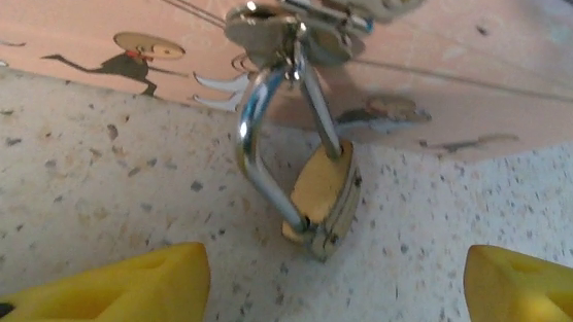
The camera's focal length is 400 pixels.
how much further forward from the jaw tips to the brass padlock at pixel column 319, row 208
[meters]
About 0.011 m.

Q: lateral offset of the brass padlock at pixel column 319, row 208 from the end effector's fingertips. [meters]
Left 0.004 m.

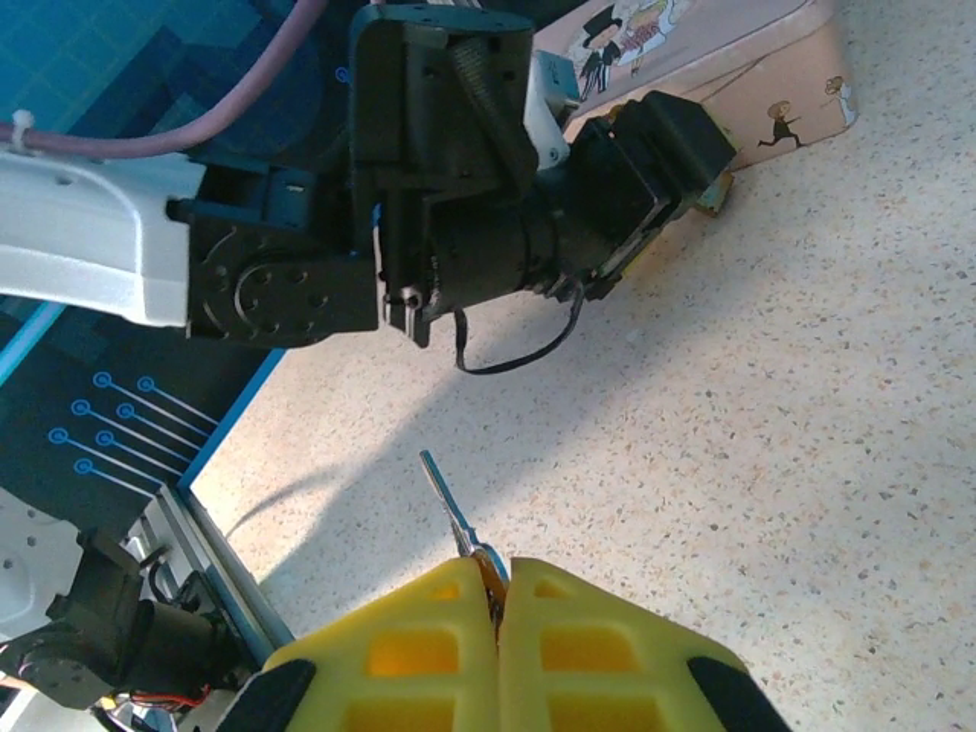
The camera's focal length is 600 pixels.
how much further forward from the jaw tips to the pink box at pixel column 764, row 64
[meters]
About 0.311 m.

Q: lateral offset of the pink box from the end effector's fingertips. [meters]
Right 0.153 m.

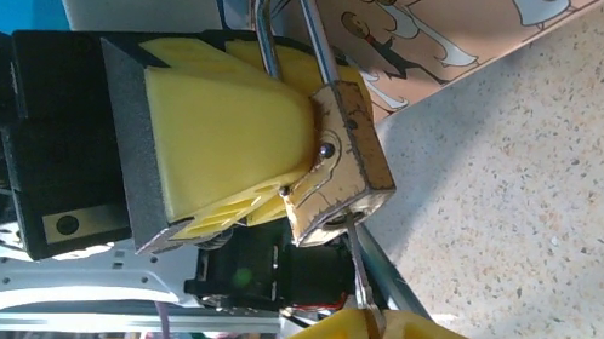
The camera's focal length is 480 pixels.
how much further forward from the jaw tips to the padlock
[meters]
About 0.011 m.

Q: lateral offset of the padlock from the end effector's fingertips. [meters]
Left 0.005 m.

